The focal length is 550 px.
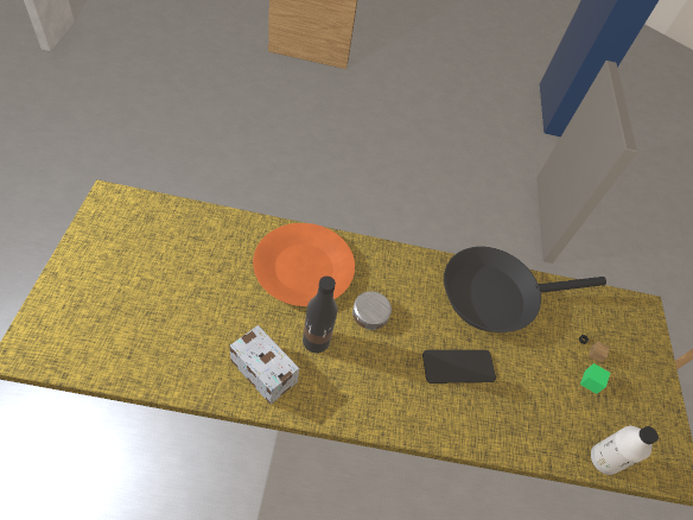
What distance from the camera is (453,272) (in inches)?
52.34

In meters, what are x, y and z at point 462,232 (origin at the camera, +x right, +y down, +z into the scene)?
(0.511, -0.123, 2.393)

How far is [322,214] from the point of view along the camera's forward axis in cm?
234.5

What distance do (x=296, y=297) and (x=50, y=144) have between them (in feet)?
5.598

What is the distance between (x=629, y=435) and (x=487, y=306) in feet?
1.344

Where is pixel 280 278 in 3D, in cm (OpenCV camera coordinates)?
(-15.1, 4.3, 126.3)

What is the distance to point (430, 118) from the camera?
110.80 inches

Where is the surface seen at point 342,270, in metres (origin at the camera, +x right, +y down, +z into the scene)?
(-0.009, 0.024, 1.290)

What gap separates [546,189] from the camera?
2.493 metres

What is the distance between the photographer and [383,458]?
1.778m

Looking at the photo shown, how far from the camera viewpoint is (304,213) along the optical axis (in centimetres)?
233.6

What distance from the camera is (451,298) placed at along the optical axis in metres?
1.293

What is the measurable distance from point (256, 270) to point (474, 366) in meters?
0.531

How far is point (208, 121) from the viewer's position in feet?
8.453

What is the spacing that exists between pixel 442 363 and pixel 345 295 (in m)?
0.268

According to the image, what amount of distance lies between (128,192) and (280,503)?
3.314ft

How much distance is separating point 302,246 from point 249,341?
0.316 metres

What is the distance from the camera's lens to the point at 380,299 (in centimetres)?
122.8
